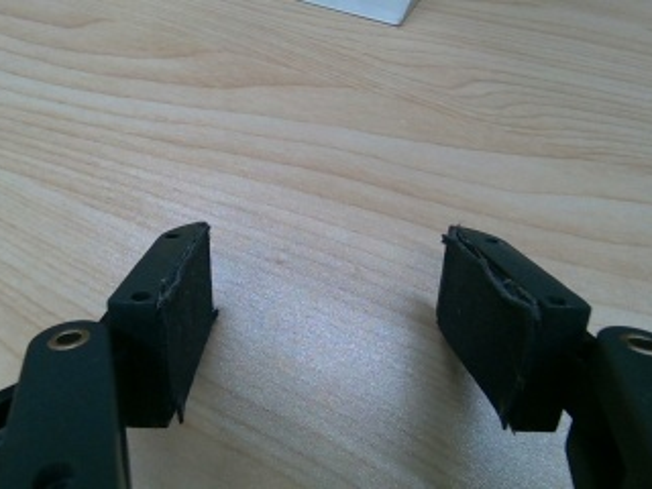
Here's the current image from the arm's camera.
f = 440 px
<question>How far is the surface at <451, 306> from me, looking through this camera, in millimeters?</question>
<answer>95</answer>
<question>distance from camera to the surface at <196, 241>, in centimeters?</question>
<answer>8.2</answer>
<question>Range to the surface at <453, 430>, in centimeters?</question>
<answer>9.4</answer>
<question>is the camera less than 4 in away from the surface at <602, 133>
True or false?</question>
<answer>false</answer>
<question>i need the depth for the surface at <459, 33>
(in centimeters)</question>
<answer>18.6</answer>
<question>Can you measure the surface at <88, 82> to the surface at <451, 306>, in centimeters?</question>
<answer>14.5</answer>
